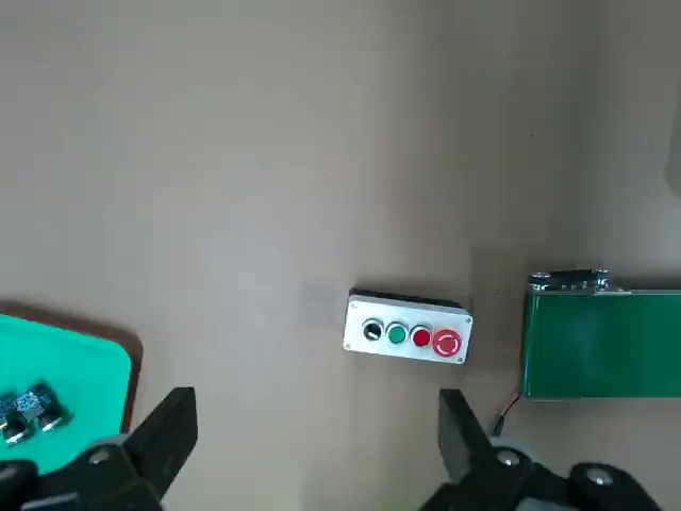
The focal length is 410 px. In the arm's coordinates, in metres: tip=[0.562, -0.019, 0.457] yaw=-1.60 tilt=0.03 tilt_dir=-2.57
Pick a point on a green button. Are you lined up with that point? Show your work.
Green button: pixel (396, 330)
Going straight down, the gripper lands at: (336, 247)
Error right in the image ≈ 0.081 m
Error up in the image ≈ -0.103 m
Image right, in the arm's axes = (cos(yaw), sin(yaw)) = (cos(-1.60), sin(-1.60)) = (-0.029, -1.000)
Image up, in the arm's axes = (-sin(yaw), cos(yaw)) = (1.000, -0.029)
Move = error right × image right + error up × image up = 0.081 × (-0.029, -1.000) + (-0.103) × (1.000, -0.029) = (-0.105, -0.078) m
Target = tip + move = (0.562, -0.019) + (-0.105, -0.078) = (0.457, -0.097) m
Distance to move = √((-0.105)² + (-0.078)²) = 0.131 m
Lined up (within 0.02 m)? 0.131 ≥ 0.02, so no
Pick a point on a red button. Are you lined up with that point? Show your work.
Red button: pixel (448, 340)
Going straight down, the gripper lands at: (336, 247)
Error right in the image ≈ 0.149 m
Error up in the image ≈ -0.114 m
Image right, in the arm's axes = (cos(yaw), sin(yaw)) = (cos(-1.60), sin(-1.60)) = (-0.029, -1.000)
Image up, in the arm's axes = (-sin(yaw), cos(yaw)) = (1.000, -0.029)
Move = error right × image right + error up × image up = 0.149 × (-0.029, -1.000) + (-0.114) × (1.000, -0.029) = (-0.118, -0.146) m
Target = tip + move = (0.562, -0.019) + (-0.118, -0.146) = (0.444, -0.165) m
Distance to move = √((-0.118)² + (-0.146)²) = 0.188 m
Lined up (within 0.02 m)? 0.188 ≥ 0.02, so no
